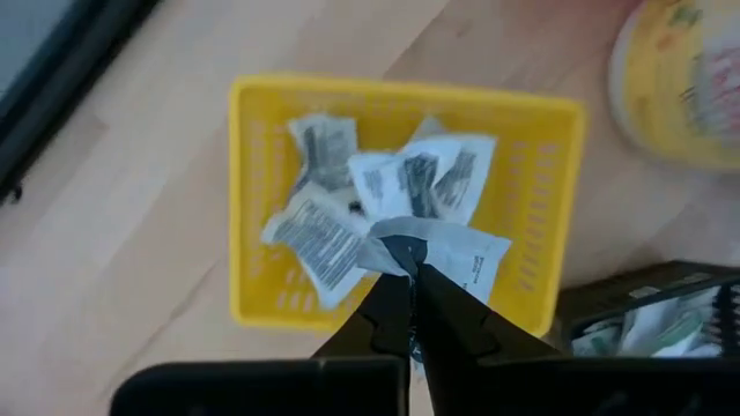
The surface at (x=437, y=366) has a depth from the camera of 8 centimetres.
Looking through the camera, the surface at (x=41, y=52) is about 18 centimetres away.
Seen from the camera, the surface at (x=168, y=314) lies at a depth of 23 centimetres.
Between the surface at (x=204, y=103) and the surface at (x=243, y=284), the greater distance from the camera belongs to the surface at (x=204, y=103).
The distance between the camera and the surface at (x=45, y=234) comes out to 22 centimetres.
